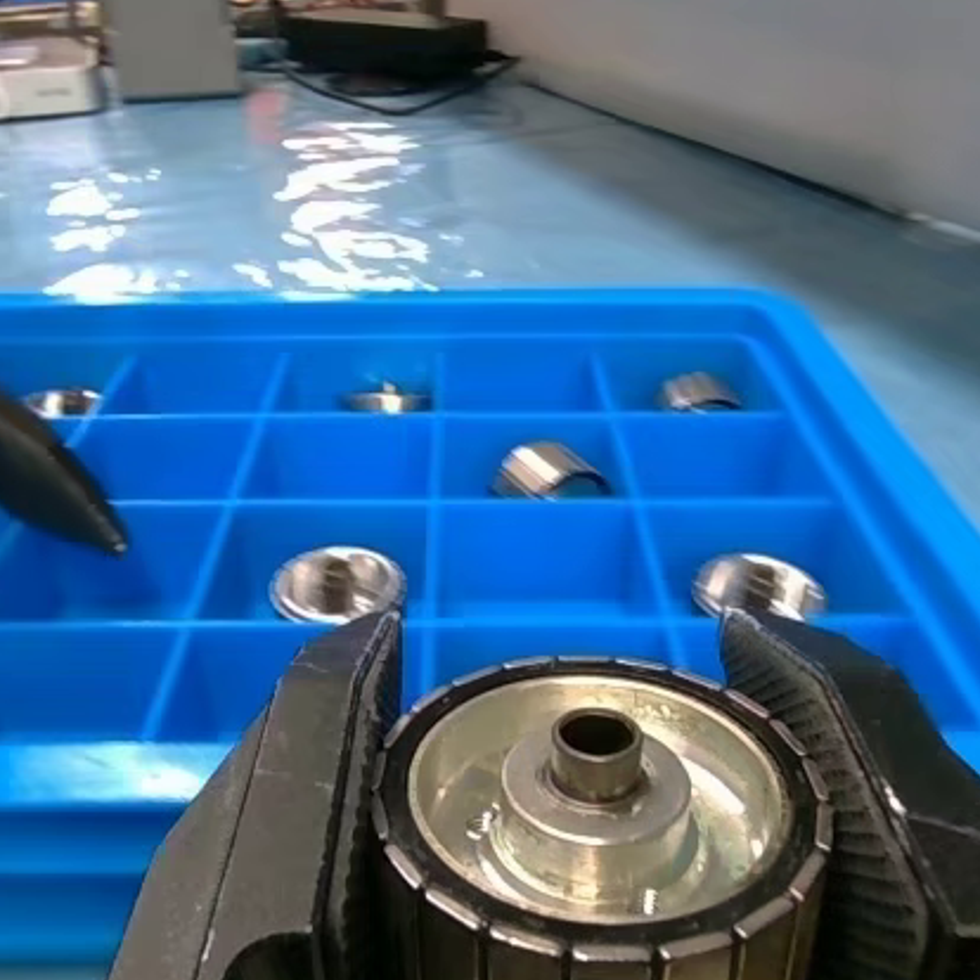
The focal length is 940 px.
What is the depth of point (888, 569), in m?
0.22
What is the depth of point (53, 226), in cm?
58.5
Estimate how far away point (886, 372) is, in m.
0.40
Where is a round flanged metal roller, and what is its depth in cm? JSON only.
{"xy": [602, 832], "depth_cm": 6.5}
